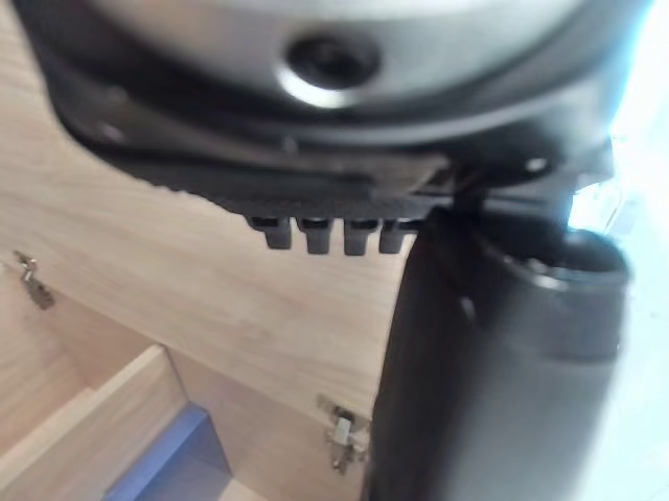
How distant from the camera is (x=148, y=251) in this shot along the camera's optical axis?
0.983 feet

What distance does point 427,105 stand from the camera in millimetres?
43

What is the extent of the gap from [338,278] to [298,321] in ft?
0.201

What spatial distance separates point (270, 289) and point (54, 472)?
1.062 ft

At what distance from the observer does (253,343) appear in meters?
0.292

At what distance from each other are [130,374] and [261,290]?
247 mm

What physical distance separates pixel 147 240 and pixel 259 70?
30.9cm

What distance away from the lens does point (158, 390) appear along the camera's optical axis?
1.324ft

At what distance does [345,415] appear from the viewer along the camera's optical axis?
0.285 metres

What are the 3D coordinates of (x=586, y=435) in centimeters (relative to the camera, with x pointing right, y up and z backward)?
(3.7, -2.5, -4.8)

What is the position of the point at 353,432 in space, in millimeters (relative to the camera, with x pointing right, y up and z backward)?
(5, -152, -292)

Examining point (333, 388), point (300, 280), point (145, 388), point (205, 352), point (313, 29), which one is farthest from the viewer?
point (145, 388)

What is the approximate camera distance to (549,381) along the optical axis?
43 mm

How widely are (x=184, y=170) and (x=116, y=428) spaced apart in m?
0.465

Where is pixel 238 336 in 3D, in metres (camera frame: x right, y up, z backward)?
(-0.103, -0.063, -0.297)

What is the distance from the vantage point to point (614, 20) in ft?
0.130

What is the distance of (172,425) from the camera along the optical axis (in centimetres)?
44.2

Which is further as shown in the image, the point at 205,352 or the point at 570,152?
the point at 205,352

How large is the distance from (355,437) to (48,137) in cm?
40.8

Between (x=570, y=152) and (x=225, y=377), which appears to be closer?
(x=570, y=152)

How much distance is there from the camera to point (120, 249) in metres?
0.318

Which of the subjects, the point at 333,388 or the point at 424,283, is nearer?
the point at 424,283

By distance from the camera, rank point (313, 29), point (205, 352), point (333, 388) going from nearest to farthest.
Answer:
1. point (313, 29)
2. point (333, 388)
3. point (205, 352)
